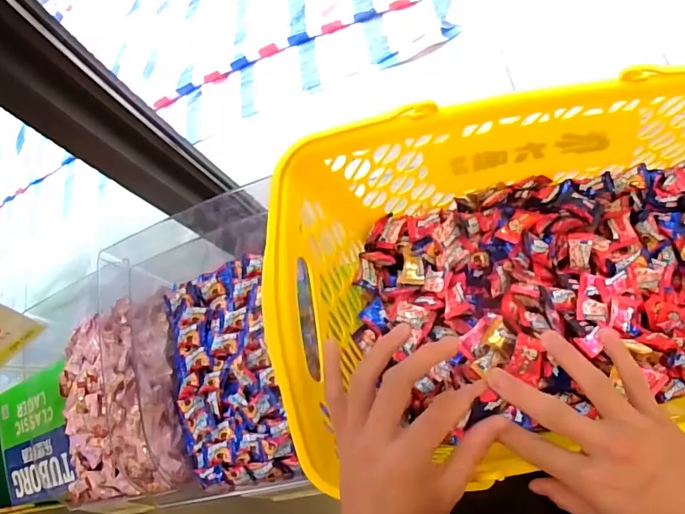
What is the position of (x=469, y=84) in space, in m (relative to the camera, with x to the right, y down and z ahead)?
(0.429, -0.654, 1.827)

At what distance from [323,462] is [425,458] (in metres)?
0.120

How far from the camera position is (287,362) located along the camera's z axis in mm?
408

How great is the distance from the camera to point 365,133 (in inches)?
17.60

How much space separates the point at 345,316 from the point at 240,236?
213 millimetres

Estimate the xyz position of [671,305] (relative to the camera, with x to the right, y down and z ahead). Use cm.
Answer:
(33.4, 4.3, 45.1)

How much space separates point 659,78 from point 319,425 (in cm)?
40.4

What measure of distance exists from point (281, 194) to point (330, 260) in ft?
0.295

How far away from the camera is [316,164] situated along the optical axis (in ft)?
1.560

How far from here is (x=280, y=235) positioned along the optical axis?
446mm

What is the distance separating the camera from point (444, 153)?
1.556 feet

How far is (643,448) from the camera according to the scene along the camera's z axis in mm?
252

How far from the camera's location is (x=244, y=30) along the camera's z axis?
239.2cm

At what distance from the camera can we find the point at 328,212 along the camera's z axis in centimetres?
51.6

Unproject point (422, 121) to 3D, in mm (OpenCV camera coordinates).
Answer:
(63, -116, 431)

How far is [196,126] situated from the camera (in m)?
2.376
